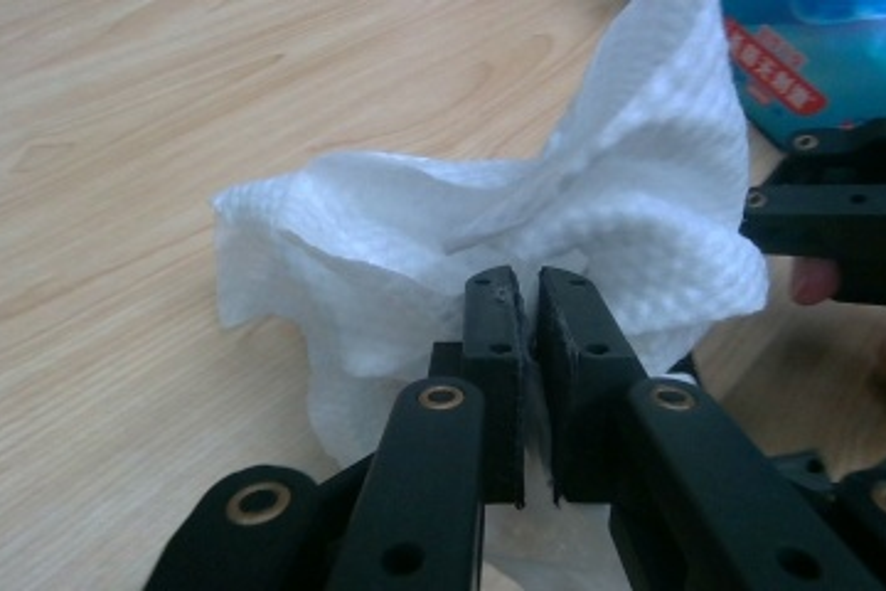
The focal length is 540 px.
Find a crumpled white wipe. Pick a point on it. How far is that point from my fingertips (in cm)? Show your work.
Where the fingertips would meet: at (520, 331), depth: about 11.4 cm
Crumpled white wipe: at (508, 210), depth: about 11.2 cm
Ahead = object depth - fingertip depth = 11.2 - 11.4 = -0.2 cm
Right of the fingertips: about -0.3 cm
Down from the fingertips: about -2.5 cm
Total distance = sqrt(ahead^2 + right^2 + down^2) = sqrt((-0.2)^2 + (-0.3)^2 + (-2.5)^2) = 2.5 cm
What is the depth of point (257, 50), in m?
0.241
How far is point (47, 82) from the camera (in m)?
0.216
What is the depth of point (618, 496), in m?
0.075
